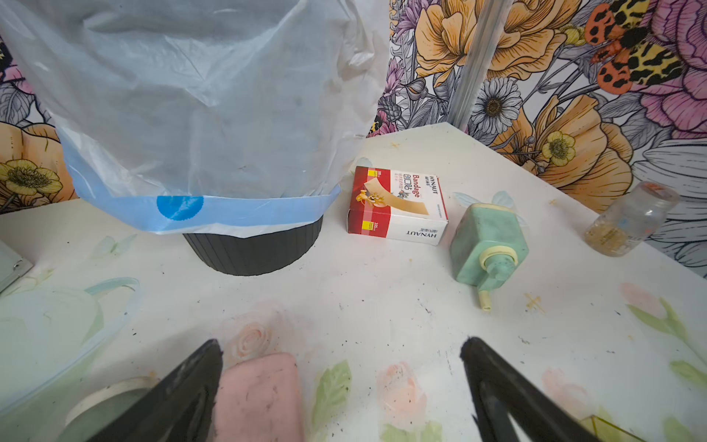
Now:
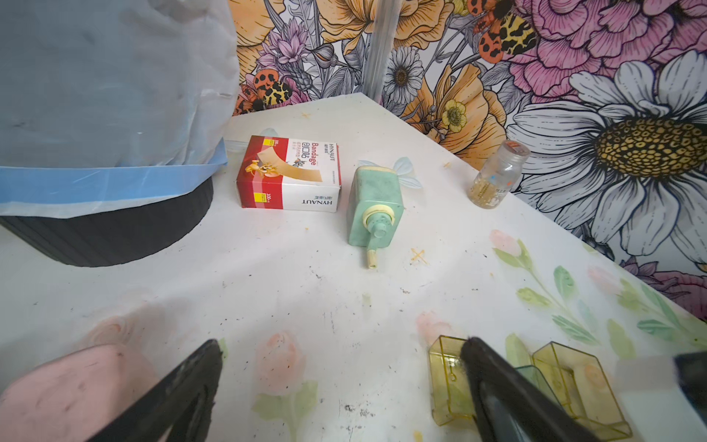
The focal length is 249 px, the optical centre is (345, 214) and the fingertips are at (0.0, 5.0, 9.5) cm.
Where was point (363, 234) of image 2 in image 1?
[476, 273]
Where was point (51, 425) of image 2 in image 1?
[259, 419]
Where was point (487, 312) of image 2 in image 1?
[631, 383]
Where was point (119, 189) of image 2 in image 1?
[279, 216]
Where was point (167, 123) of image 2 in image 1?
[319, 161]
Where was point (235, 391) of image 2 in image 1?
[362, 415]
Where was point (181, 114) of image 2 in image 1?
[328, 154]
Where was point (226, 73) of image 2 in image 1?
[365, 118]
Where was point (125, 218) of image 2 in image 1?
[273, 239]
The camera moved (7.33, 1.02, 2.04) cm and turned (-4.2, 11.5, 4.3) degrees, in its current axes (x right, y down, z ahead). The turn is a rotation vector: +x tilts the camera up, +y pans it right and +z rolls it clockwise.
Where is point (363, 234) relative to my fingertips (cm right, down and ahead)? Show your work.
Match in image 1: (476, 273)
Lens distortion: small
With the camera's turn undone = (476, 273) rotated by (4.2, -11.5, -4.3) degrees = (419, 243)
Disparity in x = 419 − 363 = 56 px
Pixels from centre = 419 − 345 = 74 px
Depth = (focal length × move right − pixels from centre × move ahead) / disparity = (249 × 7.33 − 74 × 2.04) / 56 = (1825.17 − 150.96) / 56 = 1674.21 / 56 = 29.9 cm
Right of the camera = (x − centre x) × depth / focal length = (363 − 345) × 29.9 / 249 = 2.2 cm
Down from the camera = (y − centre y) × depth / focal length = (234 − 214) × 29.9 / 249 = 2.4 cm
From the fingertips = (right, down, depth) − fingertips = (2.2, 2.4, 29.9) − (0.0, 5.0, 9.5) = (2.2, -2.6, 20.4) cm
Between the fingers? no
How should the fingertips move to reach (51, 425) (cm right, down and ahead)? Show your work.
Match in image 1: (259, 419)
Lens distortion: small
With the camera's turn undone = (259, 419) rotated by (4.2, -11.5, -4.3) degrees = (221, 414)
Disparity in x = 221 − 51 = 170 px
Pixels from centre = 221 − 345 = -124 px
Depth = (focal length × move right − pixels from centre × move ahead) / disparity = (249 × 7.33 − (-124) × 2.04) / 170 = (1825.17 − (-252.96)) / 170 = 2078.13 / 170 = 12.2 cm
Right of the camera ≈ -14.5 cm
Down from the camera ≈ 9.8 cm
From the fingertips = (right, down, depth) − fingertips = (-14.5, 9.8, 12.2) − (0.0, 5.0, 9.5) = (-14.5, 4.8, 2.7) cm
Between the fingers? no
